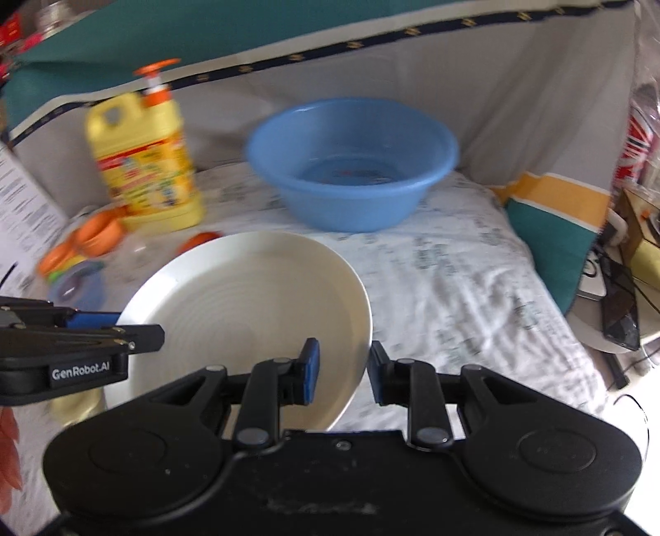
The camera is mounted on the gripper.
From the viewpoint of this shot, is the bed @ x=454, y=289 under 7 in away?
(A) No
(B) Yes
A
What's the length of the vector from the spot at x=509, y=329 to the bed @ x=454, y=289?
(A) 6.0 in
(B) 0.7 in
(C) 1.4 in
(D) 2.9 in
D
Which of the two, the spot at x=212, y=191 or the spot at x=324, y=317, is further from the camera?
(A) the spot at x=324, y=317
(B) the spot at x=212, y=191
B
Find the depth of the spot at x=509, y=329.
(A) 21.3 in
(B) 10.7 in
B
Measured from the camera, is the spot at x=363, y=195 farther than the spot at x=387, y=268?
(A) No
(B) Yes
A
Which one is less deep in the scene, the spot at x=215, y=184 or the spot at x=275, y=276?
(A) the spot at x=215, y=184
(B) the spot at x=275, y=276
B
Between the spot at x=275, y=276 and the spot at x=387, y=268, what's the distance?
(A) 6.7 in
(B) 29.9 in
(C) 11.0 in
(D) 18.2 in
A
